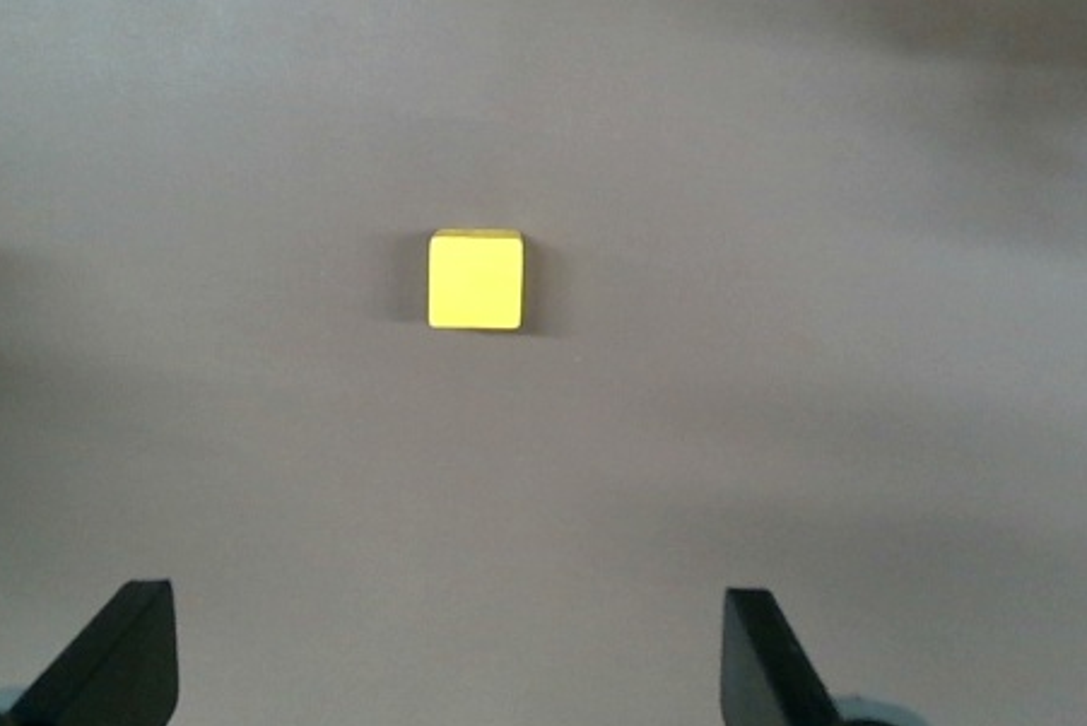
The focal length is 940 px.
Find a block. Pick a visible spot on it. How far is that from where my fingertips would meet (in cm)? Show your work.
Where the fingertips would meet: at (458, 611), depth ≈ 16.4 cm
Block: at (478, 280), depth ≈ 49.6 cm
Forward = object depth - fingertip depth = 49.6 - 16.4 = 33.2 cm
Right of the fingertips ≈ -1.1 cm
Down from the fingertips ≈ -5.5 cm
Straight-line distance = sqrt(forward^2 + right^2 + down^2) = sqrt(33.2^2 + (-1.1)^2 + (-5.5)^2) = 33.7 cm
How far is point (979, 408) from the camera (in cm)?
54.6
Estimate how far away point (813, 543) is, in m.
0.561
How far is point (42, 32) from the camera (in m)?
0.533
